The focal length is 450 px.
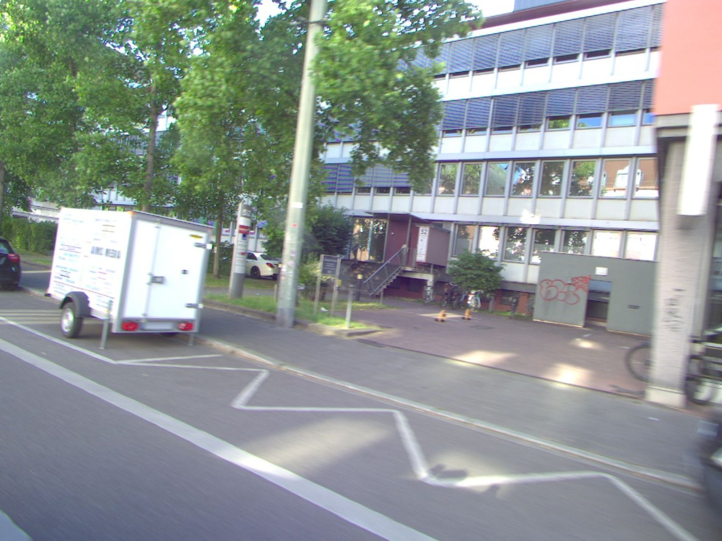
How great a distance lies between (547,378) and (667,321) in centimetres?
210

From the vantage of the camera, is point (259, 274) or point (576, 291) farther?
point (259, 274)

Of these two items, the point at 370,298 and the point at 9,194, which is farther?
the point at 9,194

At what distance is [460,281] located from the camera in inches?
844

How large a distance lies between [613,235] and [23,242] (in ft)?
111

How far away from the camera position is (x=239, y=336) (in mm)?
8942

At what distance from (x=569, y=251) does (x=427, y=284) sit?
286 inches

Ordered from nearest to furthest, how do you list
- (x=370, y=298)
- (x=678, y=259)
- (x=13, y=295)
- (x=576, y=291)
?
(x=678, y=259)
(x=13, y=295)
(x=576, y=291)
(x=370, y=298)

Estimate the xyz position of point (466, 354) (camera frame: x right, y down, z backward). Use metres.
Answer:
(2.19, 1.67, -8.99)

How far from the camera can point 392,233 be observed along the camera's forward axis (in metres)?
27.3

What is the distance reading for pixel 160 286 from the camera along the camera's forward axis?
7.41 meters

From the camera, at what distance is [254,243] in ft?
113

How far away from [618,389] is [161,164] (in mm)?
17688

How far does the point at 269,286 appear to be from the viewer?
23.2 metres

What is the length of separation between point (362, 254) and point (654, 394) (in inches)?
961

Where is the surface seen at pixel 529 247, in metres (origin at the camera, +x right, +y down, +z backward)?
(8.66, -1.13, -22.30)

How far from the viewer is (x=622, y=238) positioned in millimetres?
19798

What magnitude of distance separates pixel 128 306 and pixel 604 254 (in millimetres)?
20226

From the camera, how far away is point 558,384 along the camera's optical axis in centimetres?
718

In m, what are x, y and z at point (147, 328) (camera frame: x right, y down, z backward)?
(-3.37, 0.90, -7.33)

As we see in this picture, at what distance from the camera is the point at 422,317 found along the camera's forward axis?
50.1 feet

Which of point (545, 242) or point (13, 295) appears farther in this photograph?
point (545, 242)

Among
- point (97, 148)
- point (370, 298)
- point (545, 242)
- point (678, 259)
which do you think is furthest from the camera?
point (545, 242)
